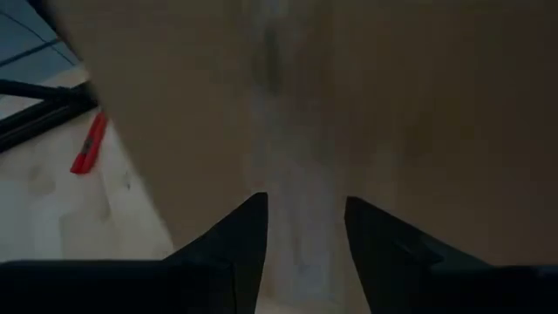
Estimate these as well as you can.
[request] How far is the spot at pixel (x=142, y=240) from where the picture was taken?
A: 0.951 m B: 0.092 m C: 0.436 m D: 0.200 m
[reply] C
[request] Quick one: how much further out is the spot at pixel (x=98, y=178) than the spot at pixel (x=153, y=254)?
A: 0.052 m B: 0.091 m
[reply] B
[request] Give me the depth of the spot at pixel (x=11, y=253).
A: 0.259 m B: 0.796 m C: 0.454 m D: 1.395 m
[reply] C
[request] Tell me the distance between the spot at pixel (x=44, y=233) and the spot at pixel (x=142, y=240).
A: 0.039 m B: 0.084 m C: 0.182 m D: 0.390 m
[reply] C
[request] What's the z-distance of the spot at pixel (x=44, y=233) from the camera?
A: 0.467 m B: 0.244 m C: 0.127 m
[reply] A
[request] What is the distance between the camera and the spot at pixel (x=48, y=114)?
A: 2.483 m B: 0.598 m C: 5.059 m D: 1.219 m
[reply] B
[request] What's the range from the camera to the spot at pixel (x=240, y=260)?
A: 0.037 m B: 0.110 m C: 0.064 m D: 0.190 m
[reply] C
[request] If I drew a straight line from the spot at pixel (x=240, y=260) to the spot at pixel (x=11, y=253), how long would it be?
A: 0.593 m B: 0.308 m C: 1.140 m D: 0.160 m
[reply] A
